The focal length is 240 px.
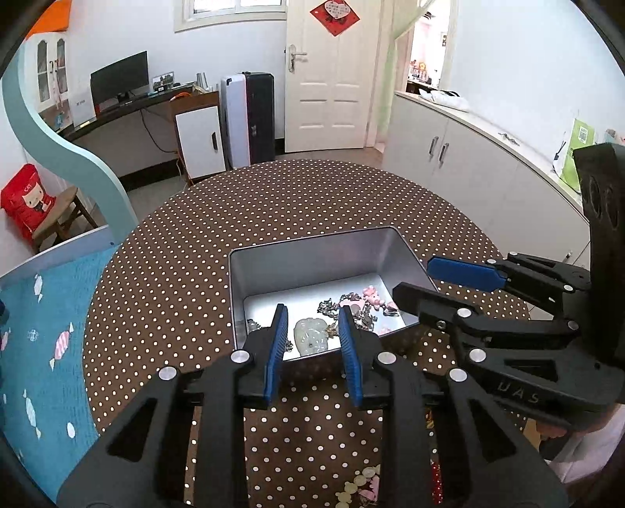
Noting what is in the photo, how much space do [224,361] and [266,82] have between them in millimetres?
1671

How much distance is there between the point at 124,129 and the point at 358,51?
212.2 centimetres

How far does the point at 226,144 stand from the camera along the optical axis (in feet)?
4.82

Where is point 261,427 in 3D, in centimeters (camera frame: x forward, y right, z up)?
(14.5, -3.9, -13.4)

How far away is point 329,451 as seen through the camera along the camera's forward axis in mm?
133

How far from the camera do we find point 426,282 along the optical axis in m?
0.17

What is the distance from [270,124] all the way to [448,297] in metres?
1.71

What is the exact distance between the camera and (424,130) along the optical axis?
0.96 m

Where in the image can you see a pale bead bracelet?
[358, 485]

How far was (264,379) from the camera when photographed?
0.230 ft

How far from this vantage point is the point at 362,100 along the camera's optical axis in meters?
1.92

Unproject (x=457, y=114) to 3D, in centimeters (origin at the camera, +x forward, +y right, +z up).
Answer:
(81.1, 65.9, 62.3)

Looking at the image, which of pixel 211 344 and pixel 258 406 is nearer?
pixel 258 406

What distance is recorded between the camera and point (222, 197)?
0.35 metres

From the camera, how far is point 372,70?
5.588 ft

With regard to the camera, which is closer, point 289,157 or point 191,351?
point 191,351

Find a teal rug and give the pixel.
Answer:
[35,344]

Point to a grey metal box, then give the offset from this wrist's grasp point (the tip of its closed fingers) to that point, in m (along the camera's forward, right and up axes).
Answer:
[308,269], offset (0.089, -0.003, 0.019)

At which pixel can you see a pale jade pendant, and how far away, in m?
[310, 335], 0.201 m

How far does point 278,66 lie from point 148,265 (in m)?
2.01

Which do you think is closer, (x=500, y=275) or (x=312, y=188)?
(x=500, y=275)
